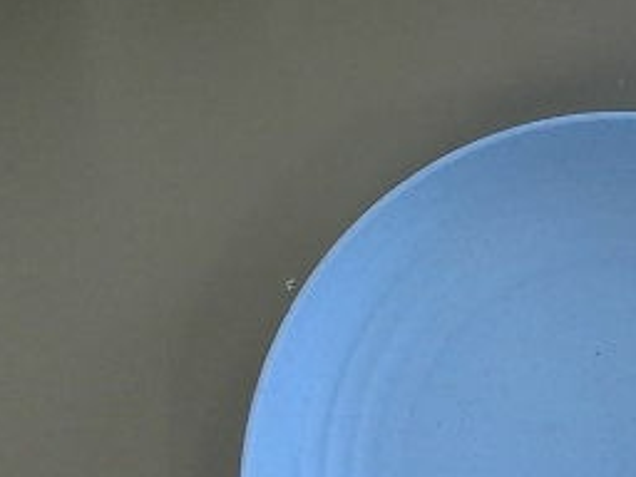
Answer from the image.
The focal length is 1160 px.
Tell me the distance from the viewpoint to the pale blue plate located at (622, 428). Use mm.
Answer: 361 mm
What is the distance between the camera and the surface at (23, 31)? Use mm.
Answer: 388 mm
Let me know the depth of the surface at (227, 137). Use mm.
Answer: 381 mm
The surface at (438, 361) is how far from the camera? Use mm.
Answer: 366 mm
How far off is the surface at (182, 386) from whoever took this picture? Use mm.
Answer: 382 mm
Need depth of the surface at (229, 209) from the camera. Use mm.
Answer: 381 mm
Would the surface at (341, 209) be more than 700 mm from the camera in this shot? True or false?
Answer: False
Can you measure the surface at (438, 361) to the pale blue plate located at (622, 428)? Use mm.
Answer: 62 mm
